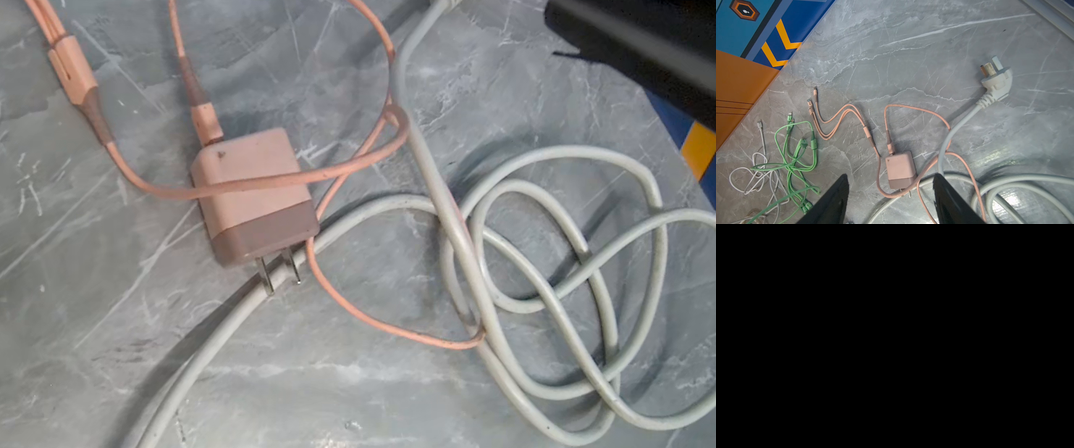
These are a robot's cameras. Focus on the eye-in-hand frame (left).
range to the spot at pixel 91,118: 18.3 centimetres.
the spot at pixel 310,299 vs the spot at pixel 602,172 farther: The spot at pixel 602,172.
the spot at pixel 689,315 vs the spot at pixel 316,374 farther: The spot at pixel 689,315.
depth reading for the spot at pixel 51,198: 17.4 centimetres.
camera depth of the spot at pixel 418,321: 25.3 centimetres.
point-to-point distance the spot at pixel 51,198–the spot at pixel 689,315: 36.6 centimetres.
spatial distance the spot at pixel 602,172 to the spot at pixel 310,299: 20.3 centimetres.
